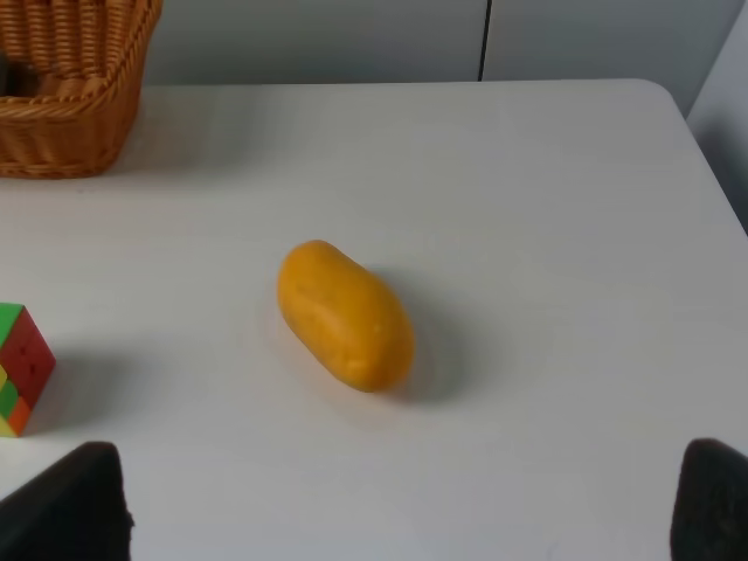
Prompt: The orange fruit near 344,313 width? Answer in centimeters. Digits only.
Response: 6.1

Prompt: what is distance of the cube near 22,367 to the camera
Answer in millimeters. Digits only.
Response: 409

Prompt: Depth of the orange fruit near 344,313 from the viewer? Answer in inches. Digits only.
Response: 16.2

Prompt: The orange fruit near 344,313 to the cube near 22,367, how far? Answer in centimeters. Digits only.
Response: 18.5

